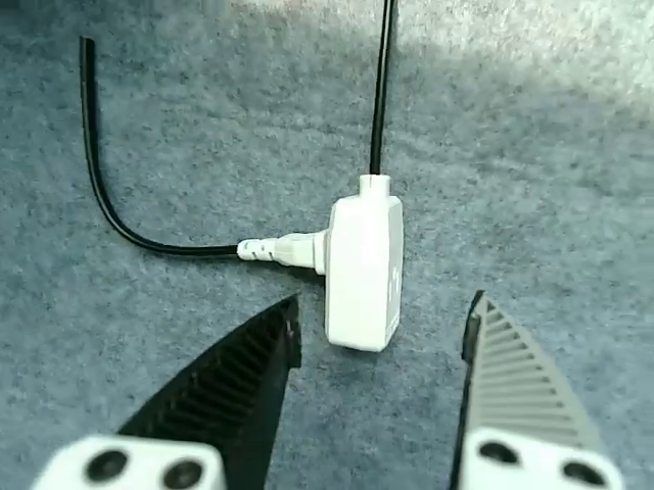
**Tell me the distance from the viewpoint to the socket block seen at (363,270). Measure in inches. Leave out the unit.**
5.5

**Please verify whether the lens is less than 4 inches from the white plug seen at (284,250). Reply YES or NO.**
NO

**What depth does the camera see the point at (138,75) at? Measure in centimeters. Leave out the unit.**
17.1

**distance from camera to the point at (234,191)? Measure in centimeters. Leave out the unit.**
17.3

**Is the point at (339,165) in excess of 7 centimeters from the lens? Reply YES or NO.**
YES

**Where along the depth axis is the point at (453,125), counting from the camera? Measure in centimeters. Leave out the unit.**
15.2

